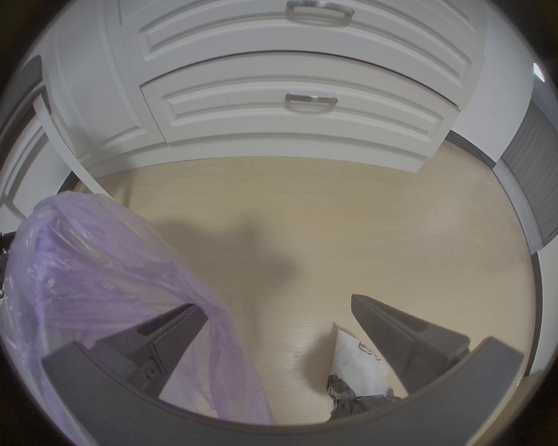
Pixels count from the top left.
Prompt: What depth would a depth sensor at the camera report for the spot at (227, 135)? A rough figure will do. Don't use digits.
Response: thirty-five centimetres

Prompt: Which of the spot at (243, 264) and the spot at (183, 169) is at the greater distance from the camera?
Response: the spot at (183, 169)

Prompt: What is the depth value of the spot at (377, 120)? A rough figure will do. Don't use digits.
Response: twenty-seven centimetres

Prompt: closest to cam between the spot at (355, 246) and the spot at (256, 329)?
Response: the spot at (256, 329)

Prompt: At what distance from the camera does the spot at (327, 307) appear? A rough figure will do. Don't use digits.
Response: twenty-two centimetres

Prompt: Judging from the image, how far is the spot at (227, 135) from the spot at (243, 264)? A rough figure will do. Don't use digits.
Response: thirty-two centimetres

